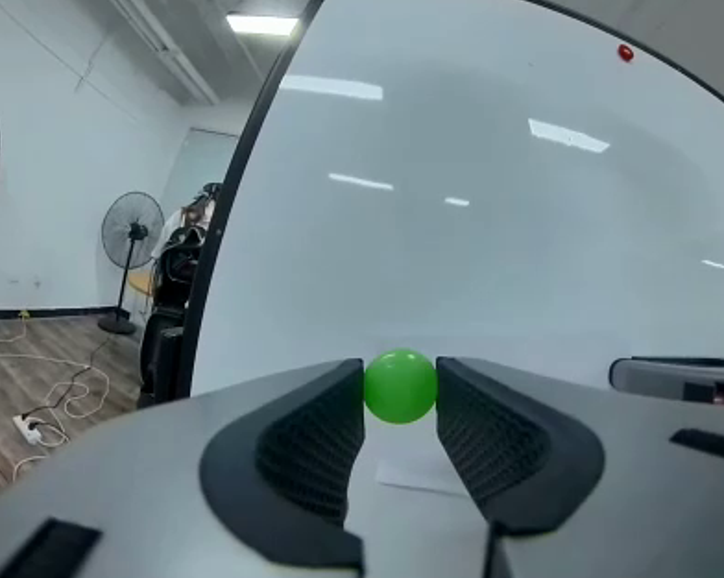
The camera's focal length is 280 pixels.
How far away from the viewer does the ball at (401, 386) sit? (Unit: cm) Return JSON. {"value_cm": 12.2}
In terms of distance from the camera, does pixel (244, 113) exceed pixel (335, 36)? Return JSON. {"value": true}
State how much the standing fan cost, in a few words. Can't tell from the photo.
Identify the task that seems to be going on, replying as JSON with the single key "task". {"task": "gripping a green ball in front of a whiteboard"}
What distance is pixel (499, 455) from the camera at? (Unit: cm) Return JSON. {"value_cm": 7.6}
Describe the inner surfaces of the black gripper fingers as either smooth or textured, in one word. Textured
